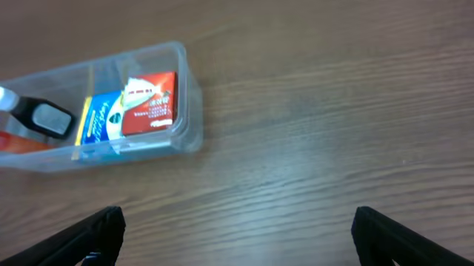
**How far forward along the gripper's pointing direction does the dark bottle sit relative to the gripper's fingertips?
Options: 36mm | 280mm | 142mm | 72mm**
280mm

**From the wrist camera, does the dark bottle show up left or right of the gripper?
Options: right | left**
left

